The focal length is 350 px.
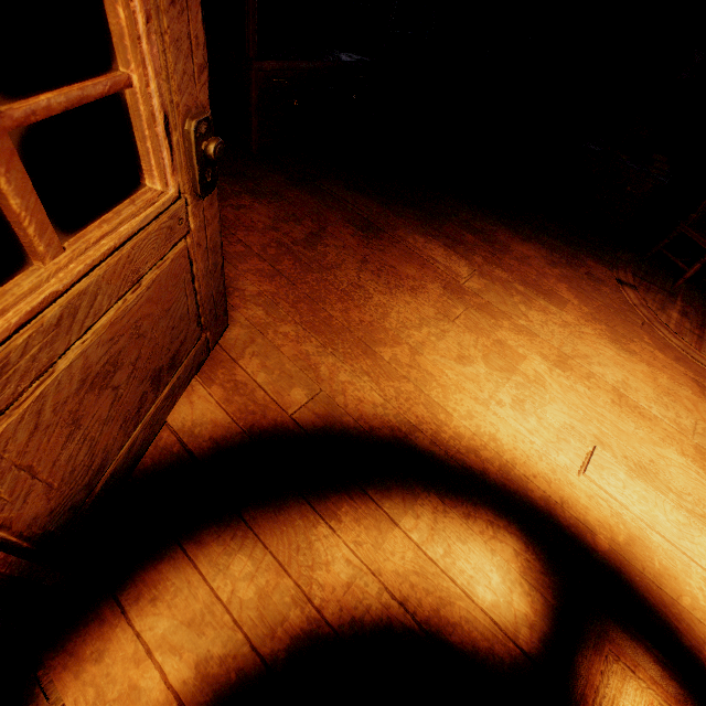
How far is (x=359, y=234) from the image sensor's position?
3217mm

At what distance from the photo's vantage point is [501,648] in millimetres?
1463

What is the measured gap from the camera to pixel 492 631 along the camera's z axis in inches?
58.8

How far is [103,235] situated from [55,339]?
32 cm

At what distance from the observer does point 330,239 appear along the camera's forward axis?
306 cm

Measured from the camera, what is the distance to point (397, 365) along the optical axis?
2318 millimetres

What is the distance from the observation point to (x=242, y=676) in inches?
49.1

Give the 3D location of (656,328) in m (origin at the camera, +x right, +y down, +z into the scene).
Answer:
(2.78, -0.23, 3.23)

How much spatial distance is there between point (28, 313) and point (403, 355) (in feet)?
6.25

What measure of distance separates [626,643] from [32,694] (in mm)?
2243

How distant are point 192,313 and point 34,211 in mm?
890

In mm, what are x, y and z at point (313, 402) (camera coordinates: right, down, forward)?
(-223, 280, 2012)

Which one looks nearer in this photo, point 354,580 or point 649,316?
point 354,580

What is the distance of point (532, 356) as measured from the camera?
266 centimetres

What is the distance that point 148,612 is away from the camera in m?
1.30

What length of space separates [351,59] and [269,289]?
129 inches

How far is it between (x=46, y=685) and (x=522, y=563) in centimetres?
188

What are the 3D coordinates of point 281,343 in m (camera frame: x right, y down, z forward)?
(-0.45, -0.06, 2.23)

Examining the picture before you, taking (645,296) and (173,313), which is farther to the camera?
(645,296)

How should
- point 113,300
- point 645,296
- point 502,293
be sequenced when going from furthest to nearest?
1. point 645,296
2. point 502,293
3. point 113,300

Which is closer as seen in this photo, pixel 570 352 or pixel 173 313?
pixel 173 313

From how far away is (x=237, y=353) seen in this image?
2.11 m

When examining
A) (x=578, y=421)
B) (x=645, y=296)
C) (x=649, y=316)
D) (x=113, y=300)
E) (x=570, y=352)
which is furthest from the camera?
(x=645, y=296)
